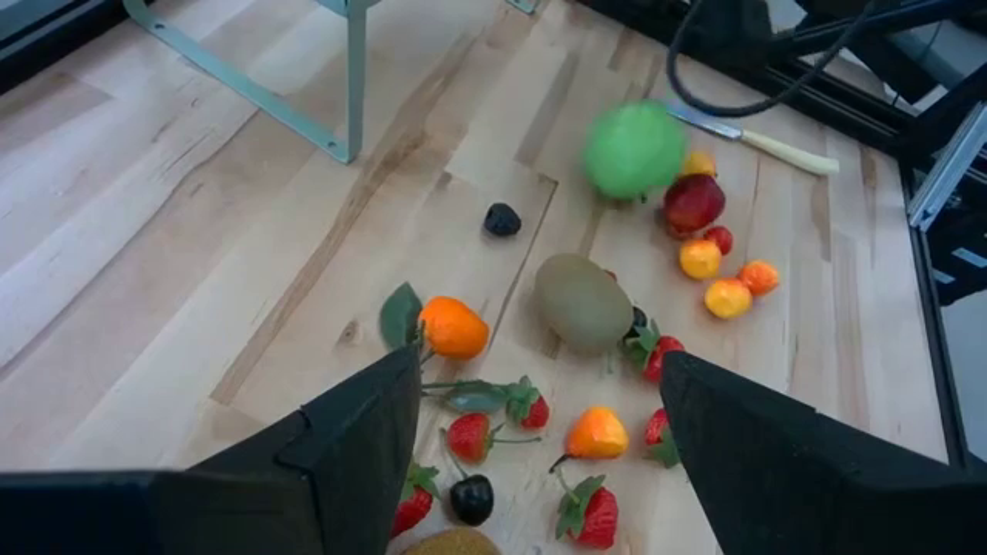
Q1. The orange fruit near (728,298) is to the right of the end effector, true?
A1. yep

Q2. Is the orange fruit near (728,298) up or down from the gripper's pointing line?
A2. down

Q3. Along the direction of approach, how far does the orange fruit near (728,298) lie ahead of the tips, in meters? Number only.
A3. 0.251

